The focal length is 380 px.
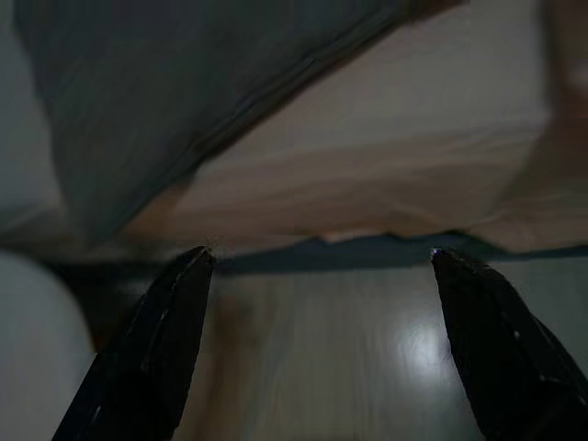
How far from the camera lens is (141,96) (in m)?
0.315

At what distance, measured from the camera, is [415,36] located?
34.7 centimetres

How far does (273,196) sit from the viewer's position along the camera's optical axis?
423mm

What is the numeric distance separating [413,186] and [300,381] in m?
0.505

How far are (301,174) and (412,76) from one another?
136mm

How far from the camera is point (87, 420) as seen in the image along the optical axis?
6.0cm

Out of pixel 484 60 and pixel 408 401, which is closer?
pixel 484 60

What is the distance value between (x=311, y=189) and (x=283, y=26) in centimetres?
16.6

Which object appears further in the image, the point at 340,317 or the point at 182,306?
the point at 340,317

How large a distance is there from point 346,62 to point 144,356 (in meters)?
0.336

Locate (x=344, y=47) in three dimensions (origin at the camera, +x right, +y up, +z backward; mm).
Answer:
(41, 146, -320)

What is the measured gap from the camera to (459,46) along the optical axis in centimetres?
33.6

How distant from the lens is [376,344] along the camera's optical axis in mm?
711

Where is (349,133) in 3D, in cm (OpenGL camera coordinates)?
(4.9, 7.8, -34.9)

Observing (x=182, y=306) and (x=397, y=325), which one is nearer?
(x=182, y=306)

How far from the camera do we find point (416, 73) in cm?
33.9

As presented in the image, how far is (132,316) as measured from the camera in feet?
0.251
